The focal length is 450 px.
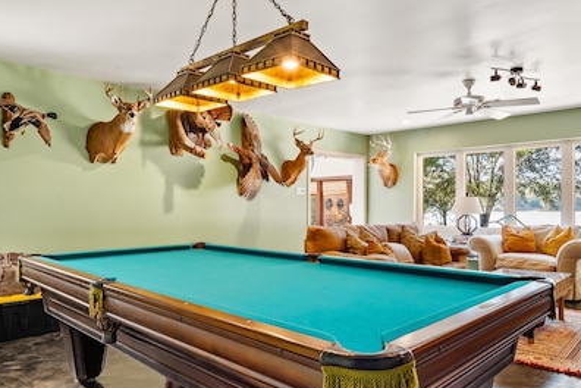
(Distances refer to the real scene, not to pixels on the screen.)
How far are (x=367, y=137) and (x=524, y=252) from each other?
3.51m

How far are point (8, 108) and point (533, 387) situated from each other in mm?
4743

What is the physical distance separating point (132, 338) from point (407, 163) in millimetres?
6824

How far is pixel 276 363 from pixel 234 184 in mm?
5131

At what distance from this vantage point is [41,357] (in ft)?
11.0

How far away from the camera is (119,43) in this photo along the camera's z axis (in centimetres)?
372

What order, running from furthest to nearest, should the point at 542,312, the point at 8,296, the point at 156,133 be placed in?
the point at 156,133, the point at 8,296, the point at 542,312

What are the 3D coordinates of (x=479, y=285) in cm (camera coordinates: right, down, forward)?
(84, 41, 200)

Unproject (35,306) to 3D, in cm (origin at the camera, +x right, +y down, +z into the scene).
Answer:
(-230, 102, 391)

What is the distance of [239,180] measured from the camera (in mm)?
6164

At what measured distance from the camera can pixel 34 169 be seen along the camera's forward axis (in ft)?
14.1

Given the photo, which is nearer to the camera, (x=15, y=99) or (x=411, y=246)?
(x=15, y=99)

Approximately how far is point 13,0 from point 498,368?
347 centimetres

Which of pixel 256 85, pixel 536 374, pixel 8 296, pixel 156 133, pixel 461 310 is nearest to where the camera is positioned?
pixel 461 310

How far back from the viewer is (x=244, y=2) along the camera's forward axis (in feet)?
9.78

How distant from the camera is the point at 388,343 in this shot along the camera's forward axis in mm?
1082

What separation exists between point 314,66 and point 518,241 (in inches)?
196

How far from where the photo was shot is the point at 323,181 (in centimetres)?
986

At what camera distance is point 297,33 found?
2.23 meters

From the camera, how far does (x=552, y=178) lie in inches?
260

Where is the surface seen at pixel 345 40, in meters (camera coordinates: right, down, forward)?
(0.44, -1.24, 3.72)

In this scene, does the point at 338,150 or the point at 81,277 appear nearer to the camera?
the point at 81,277

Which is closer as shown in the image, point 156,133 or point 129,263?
point 129,263
